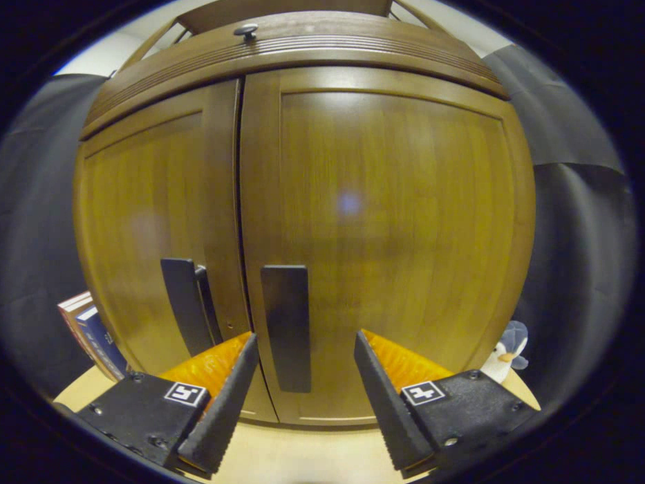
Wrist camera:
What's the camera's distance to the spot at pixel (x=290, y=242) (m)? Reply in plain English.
The distance from the camera to the spot at pixel (x=290, y=242) is 0.163 m.
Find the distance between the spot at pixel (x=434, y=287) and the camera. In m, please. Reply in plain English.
Measured from the camera, the spot at pixel (x=434, y=287) is 0.173 m away.
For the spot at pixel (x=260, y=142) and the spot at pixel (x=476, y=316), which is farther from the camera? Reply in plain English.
Of the spot at pixel (x=260, y=142) and the spot at pixel (x=476, y=316), the one farther from the camera is the spot at pixel (x=476, y=316).
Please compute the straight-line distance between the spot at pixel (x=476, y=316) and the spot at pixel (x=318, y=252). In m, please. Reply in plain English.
The 3D distance between the spot at pixel (x=476, y=316) and the spot at pixel (x=318, y=252) comes to 0.190 m.
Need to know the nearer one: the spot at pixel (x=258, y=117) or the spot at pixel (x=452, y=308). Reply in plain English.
Of the spot at pixel (x=258, y=117) and the spot at pixel (x=452, y=308), the camera is closer to the spot at pixel (x=258, y=117).
